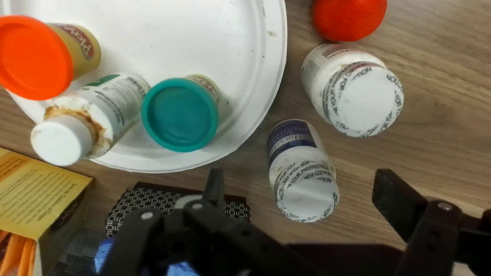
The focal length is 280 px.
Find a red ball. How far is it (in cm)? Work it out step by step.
Position in the image: (346, 19)
Endpoints: (312, 20), (381, 20)
Size in pixels = 381 - 312 = 69 px
Physical size: about 4.2 cm
Depth = focal length * physical size / size in pixels = 280 * 4.2 / 69 = 17.0 cm
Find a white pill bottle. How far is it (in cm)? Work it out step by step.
Position in the image: (302, 171)
Endpoints: (269, 180), (330, 160)
Size in pixels = sqrt((330 - 269)^2 + (180 - 160)^2) = 64 px
Physical size: about 4.3 cm
Depth = focal length * physical size / size in pixels = 280 * 4.3 / 64 = 18.8 cm
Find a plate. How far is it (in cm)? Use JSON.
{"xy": [169, 38], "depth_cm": 21.7}
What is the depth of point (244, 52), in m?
0.217
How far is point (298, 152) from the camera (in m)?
0.187
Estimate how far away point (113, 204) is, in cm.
28.9
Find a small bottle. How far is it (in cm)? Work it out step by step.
Position in the image: (91, 115)
Endpoints: (79, 89), (106, 151)
Size in pixels = sqrt((106 - 79)^2 + (151 - 89)^2) = 68 px
Physical size: about 4.1 cm
Depth = focal length * physical size / size in pixels = 280 * 4.1 / 68 = 16.9 cm
